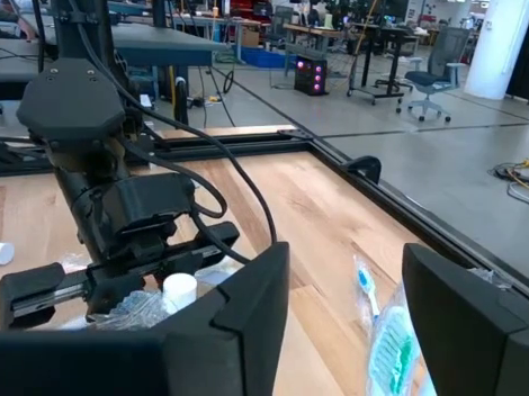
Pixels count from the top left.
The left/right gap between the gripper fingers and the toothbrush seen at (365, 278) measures 4.8cm to the right.
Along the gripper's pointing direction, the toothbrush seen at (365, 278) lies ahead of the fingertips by 25.3cm.
